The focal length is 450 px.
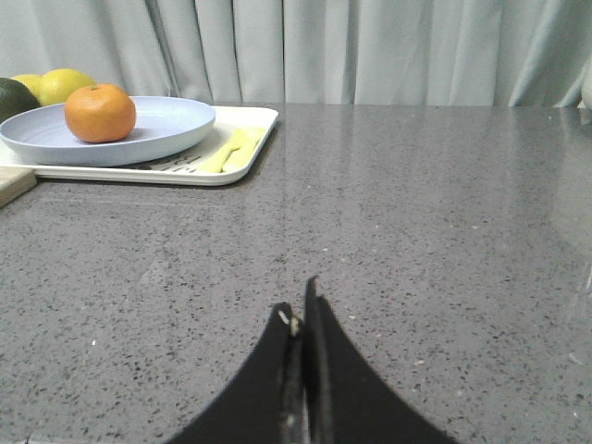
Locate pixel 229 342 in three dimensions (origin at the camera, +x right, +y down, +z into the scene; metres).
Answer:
(-0.033, 0.068, 0.235)

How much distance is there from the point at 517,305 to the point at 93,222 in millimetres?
303

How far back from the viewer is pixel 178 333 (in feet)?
0.80

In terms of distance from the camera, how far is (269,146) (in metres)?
0.53

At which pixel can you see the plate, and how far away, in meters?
(167, 125), 0.591 meters

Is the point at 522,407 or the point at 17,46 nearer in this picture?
the point at 522,407

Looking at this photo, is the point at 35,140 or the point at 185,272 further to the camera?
the point at 35,140

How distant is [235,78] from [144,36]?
14.9 cm

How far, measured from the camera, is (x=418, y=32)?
0.69m

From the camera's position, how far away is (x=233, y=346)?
9.17 inches

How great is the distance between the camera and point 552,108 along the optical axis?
69.0 centimetres

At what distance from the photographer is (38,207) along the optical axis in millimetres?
382

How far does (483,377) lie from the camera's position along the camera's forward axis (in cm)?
21.4

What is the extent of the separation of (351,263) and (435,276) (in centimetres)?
5.4

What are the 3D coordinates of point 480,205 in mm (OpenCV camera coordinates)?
(157, -5, 385)

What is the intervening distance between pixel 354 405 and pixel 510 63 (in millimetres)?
749

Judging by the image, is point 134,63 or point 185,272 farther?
point 134,63

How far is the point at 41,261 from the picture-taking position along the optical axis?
0.31 meters

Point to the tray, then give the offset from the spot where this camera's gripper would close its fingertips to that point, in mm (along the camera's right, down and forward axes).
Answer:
(245,157), offset (-52, -87, 353)
